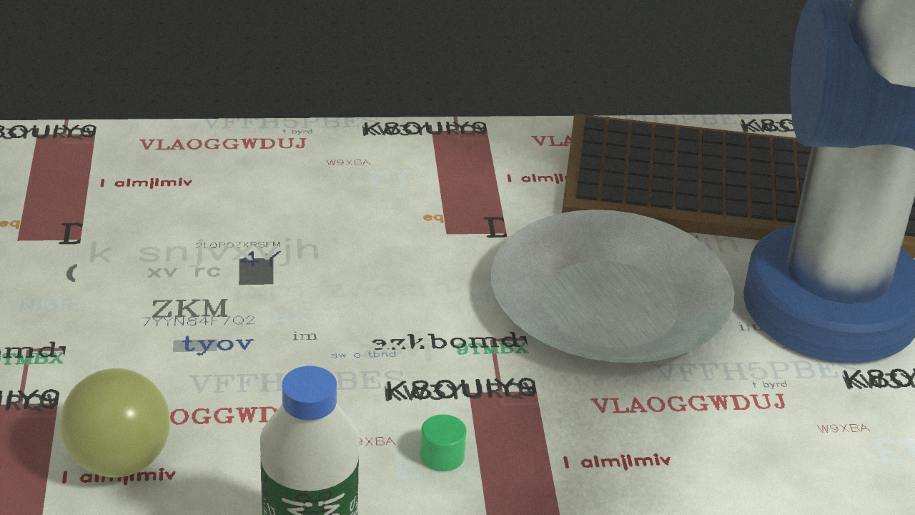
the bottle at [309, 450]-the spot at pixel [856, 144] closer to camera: The bottle at [309, 450].
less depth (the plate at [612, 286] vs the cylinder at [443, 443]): The cylinder.
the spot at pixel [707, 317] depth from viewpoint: 1.171 m.
